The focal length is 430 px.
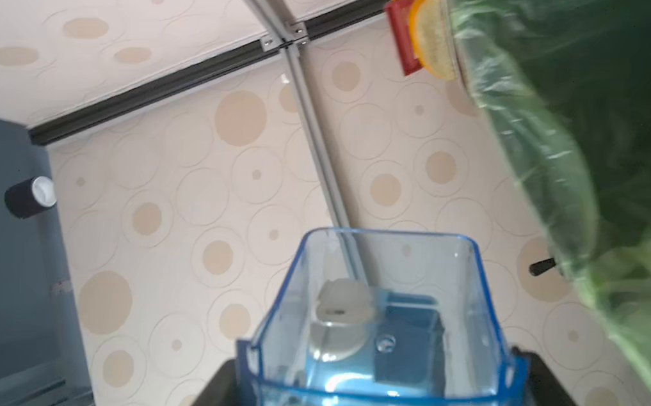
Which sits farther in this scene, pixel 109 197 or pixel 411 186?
pixel 109 197

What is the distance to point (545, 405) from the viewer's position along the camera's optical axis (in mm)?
78

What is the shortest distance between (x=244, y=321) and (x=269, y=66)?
453mm

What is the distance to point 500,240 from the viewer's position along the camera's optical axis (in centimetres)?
76.4

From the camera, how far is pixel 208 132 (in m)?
0.88

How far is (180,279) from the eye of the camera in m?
0.88

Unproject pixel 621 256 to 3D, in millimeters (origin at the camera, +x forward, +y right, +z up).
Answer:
(140, 102, -17)

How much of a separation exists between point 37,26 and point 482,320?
730mm

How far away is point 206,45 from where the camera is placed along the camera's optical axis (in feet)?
2.64

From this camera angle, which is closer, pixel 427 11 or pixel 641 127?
pixel 641 127

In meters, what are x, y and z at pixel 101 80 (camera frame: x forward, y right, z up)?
(0.821, -0.402, 0.215)

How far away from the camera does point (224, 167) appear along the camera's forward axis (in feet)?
2.85

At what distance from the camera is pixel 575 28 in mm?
168

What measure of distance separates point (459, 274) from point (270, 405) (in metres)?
0.06

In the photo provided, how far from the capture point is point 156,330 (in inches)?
34.69

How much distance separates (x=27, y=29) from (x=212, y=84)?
0.31 meters
